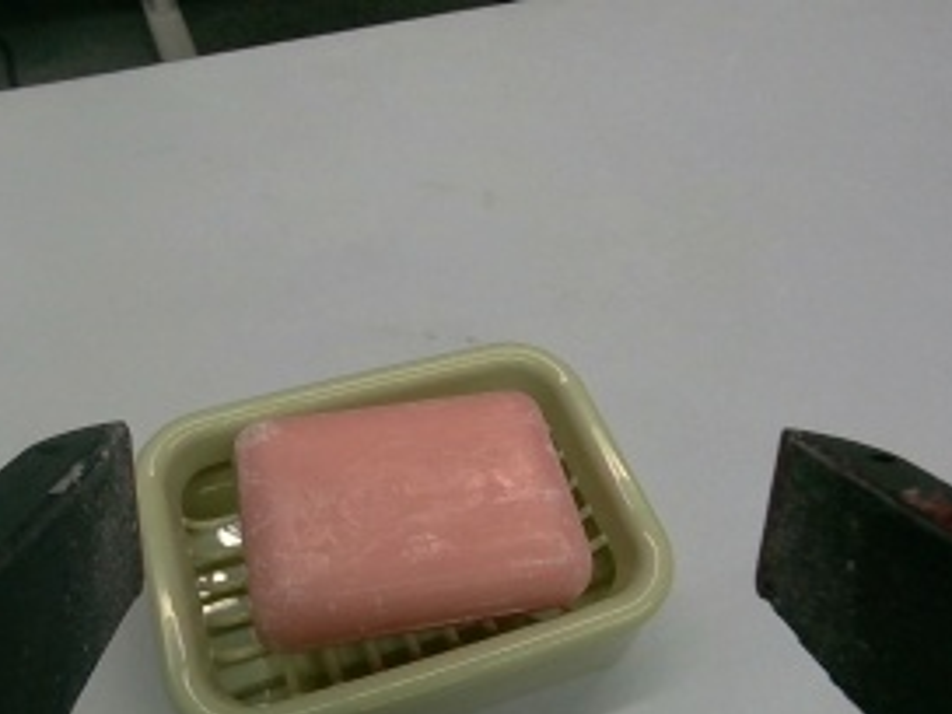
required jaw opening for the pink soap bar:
5.1 cm.
